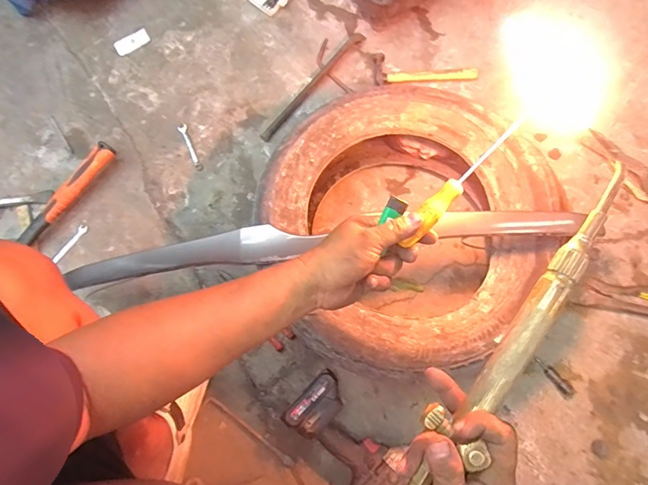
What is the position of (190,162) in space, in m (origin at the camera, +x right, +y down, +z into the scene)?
(-0.298, -0.179, 0.932)

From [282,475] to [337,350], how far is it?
0.287 metres

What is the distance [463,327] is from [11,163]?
3.259ft

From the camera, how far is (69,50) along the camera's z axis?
1.021m

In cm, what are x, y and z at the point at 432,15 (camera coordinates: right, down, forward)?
(26.5, -55.5, 102.0)

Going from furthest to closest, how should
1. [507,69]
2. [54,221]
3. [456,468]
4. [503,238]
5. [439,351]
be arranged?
[507,69], [54,221], [503,238], [439,351], [456,468]

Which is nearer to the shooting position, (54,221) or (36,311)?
(36,311)

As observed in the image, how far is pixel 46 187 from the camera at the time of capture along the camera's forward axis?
0.913m

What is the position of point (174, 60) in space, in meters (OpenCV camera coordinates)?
(-0.360, -0.439, 1.006)

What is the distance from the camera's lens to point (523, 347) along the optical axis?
372 millimetres

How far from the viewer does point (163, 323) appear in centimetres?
38.3

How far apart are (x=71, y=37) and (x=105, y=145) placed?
379mm

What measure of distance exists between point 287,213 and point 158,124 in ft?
1.542

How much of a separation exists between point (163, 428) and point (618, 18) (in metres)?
1.360

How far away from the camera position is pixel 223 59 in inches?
39.80

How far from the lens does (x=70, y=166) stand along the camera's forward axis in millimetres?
937

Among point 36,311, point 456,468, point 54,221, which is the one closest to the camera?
point 456,468

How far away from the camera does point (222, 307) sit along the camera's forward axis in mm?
403

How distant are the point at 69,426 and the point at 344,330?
15.18 inches

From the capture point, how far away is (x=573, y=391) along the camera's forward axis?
772 mm

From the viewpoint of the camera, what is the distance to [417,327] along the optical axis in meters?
0.661

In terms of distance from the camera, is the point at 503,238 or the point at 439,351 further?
the point at 503,238

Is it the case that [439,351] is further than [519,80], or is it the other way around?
[519,80]
